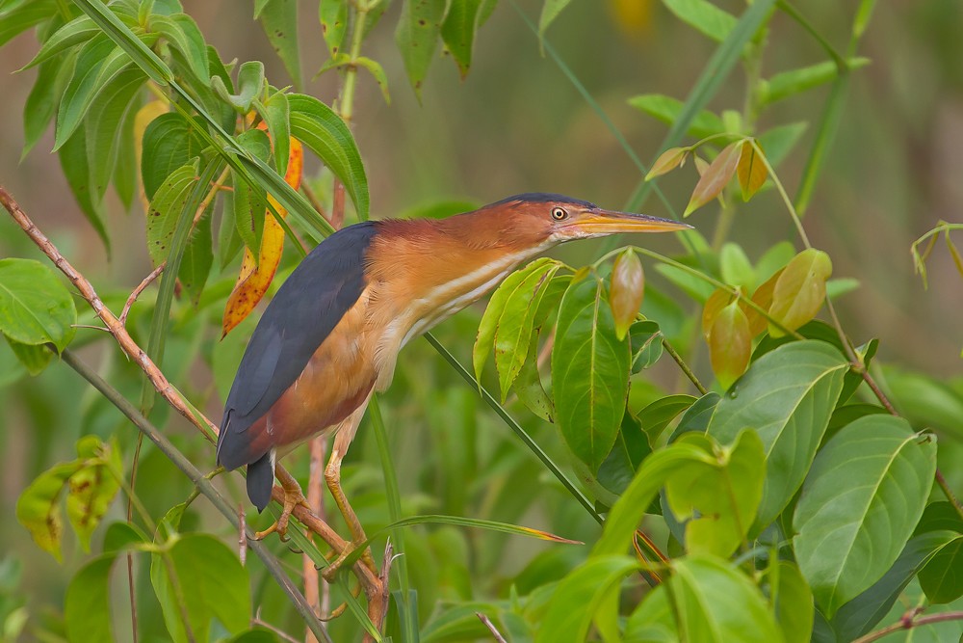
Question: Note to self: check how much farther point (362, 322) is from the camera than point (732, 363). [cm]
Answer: Point (362, 322) sits 13.8cm further back.

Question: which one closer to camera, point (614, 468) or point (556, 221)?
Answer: The closer one is point (614, 468).

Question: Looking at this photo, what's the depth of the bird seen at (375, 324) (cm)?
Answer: 68.3cm from the camera.

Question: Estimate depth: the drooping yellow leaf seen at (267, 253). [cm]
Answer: I'd estimate 64.7cm.

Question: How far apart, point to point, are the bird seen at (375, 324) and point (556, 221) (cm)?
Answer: The distance is about 9.2cm.

